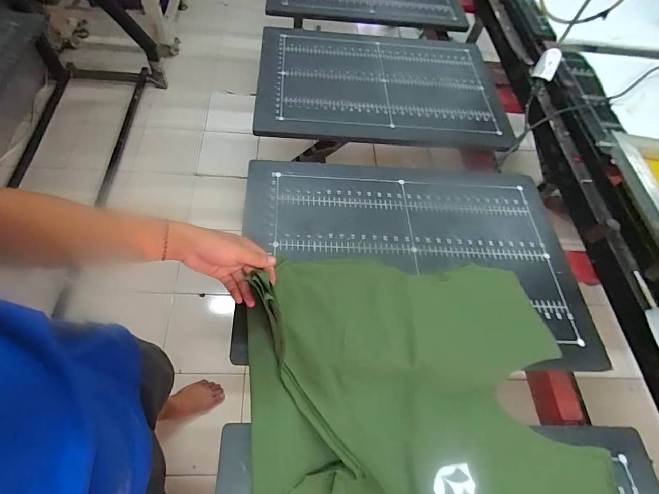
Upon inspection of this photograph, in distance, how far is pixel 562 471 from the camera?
52.4 cm

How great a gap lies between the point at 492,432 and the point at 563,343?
0.194 meters

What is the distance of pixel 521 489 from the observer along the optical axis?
1.667 ft

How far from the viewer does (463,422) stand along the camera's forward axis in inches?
21.23

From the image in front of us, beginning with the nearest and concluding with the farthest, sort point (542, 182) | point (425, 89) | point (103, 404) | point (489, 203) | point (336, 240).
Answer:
point (103, 404) → point (336, 240) → point (489, 203) → point (425, 89) → point (542, 182)

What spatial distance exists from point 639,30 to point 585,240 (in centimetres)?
80.1

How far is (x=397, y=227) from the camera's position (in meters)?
0.691

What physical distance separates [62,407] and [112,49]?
2.168 m

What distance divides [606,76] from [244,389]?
1422mm

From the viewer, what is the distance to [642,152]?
2.505ft

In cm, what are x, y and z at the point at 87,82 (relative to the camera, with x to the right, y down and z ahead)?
(-122.0, -82.7, 170.7)

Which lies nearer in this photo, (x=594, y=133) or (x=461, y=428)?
(x=461, y=428)

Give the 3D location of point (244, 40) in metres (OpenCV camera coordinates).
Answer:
(-0.510, -1.228, 2.081)

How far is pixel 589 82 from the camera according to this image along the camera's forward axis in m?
0.999

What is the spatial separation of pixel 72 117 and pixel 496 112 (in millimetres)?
1808

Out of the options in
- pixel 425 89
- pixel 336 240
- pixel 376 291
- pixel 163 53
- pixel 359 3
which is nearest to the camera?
pixel 376 291

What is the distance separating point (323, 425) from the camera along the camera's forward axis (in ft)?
1.597

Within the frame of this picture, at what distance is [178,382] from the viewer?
1.194 metres

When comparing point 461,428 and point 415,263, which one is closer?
point 461,428

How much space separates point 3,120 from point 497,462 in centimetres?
215.1

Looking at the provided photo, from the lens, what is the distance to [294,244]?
636mm

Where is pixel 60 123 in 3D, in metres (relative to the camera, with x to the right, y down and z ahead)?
(-1.276, -0.587, 1.606)

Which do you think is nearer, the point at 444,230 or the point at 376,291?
the point at 376,291
